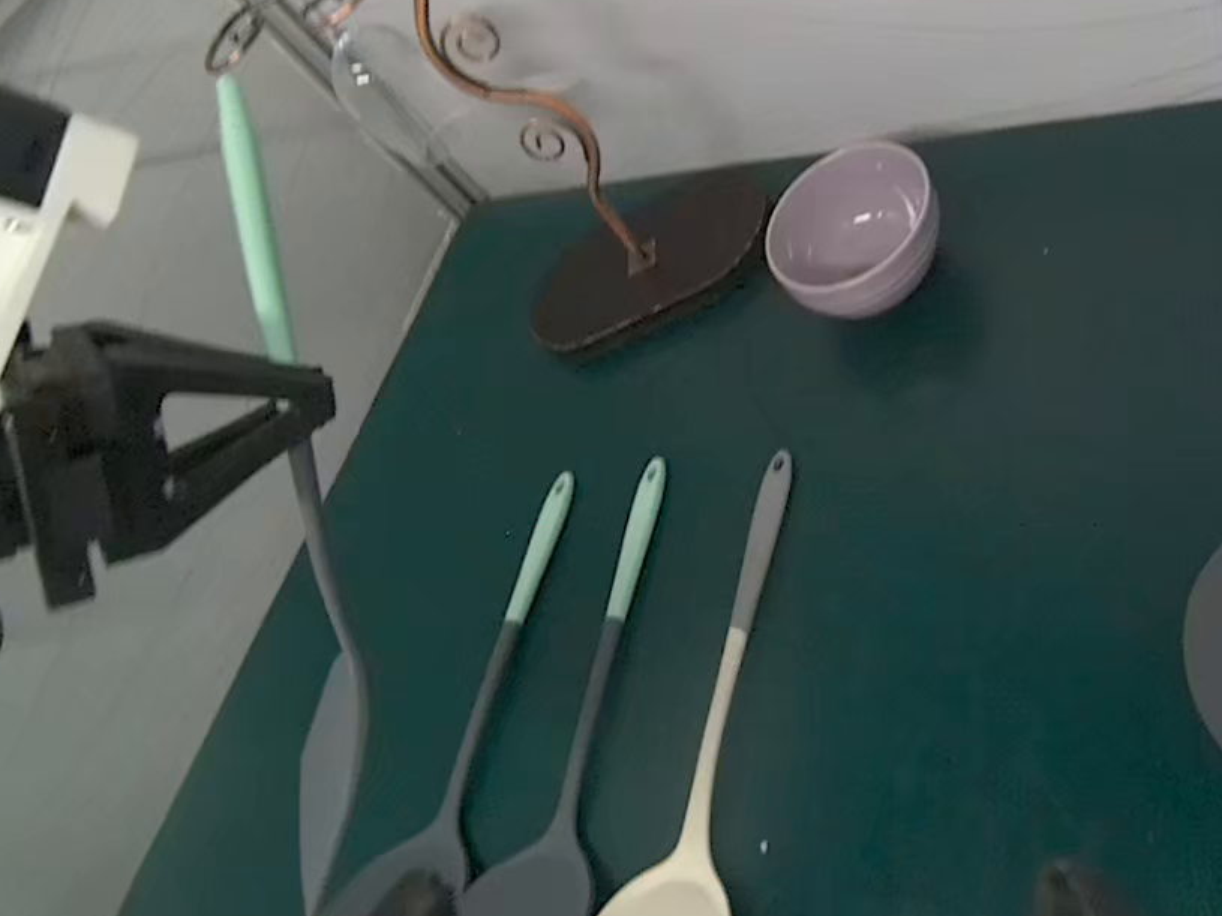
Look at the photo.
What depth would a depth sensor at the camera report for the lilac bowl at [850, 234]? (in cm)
Roughly 69 centimeters from the viewpoint.
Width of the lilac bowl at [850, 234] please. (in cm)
Best guess: 11 centimeters.
